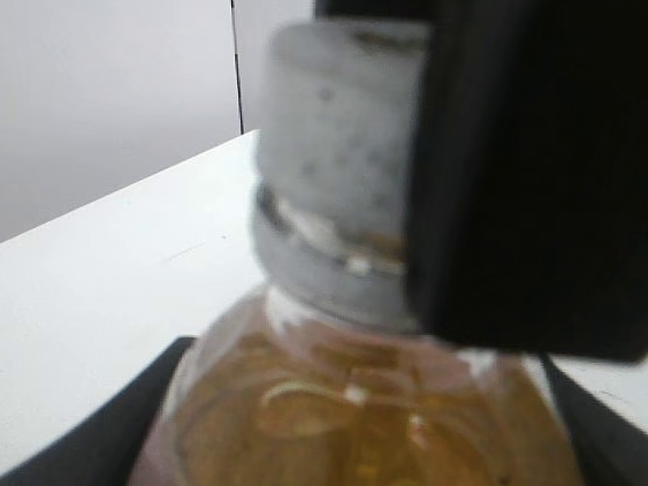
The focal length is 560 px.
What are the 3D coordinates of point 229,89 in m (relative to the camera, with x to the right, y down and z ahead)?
(-0.125, -0.203, 0.742)

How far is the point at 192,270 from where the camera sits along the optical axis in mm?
423

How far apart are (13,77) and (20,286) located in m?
0.239

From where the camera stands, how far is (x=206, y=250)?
1.474ft

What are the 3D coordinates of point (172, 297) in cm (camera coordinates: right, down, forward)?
(-10.3, 3.7, 38.9)

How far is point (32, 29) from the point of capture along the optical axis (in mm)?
536

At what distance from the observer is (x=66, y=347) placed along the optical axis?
34.5 centimetres

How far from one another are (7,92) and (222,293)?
31.8 centimetres

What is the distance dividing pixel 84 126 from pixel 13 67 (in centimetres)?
9.1

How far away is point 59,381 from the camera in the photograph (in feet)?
1.044

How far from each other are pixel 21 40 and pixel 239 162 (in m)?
0.234

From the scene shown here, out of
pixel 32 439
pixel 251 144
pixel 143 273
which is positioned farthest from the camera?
pixel 251 144

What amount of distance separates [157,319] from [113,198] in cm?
21.4

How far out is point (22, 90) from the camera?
54.4cm

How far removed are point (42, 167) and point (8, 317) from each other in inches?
10.11

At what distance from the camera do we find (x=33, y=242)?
0.463m

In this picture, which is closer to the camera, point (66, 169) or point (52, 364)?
point (52, 364)

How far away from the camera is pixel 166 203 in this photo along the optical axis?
53.1 cm

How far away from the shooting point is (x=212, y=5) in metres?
0.683

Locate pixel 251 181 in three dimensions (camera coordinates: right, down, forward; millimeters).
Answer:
(-74, -63, 575)

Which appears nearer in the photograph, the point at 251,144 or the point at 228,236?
the point at 228,236

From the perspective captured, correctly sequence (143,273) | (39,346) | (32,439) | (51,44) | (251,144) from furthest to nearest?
(251,144) > (51,44) > (143,273) > (39,346) > (32,439)
